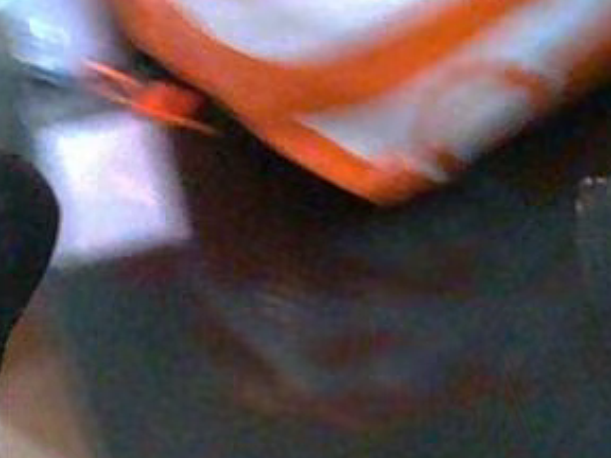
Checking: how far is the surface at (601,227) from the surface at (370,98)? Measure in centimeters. 22.8 cm
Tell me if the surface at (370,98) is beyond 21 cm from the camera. yes
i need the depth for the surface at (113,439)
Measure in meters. 0.341 m
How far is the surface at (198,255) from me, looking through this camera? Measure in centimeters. 37.8 cm
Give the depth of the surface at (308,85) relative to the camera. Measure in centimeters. 31.5 cm
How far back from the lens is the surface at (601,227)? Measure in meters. 0.099 m
